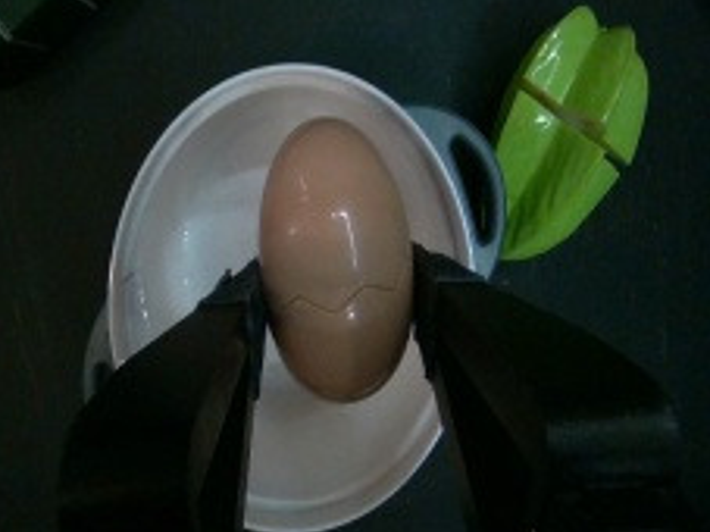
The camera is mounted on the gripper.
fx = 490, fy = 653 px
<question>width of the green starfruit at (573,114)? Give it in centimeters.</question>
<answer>I'd put it at 4.8 cm.</answer>
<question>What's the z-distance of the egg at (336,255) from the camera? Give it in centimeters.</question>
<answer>It's roughly 10.9 cm from the lens.</answer>
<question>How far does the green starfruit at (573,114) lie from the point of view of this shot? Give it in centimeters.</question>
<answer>17.7 cm from the camera.</answer>
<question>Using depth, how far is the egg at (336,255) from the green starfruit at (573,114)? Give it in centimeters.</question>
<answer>~11.7 cm</answer>
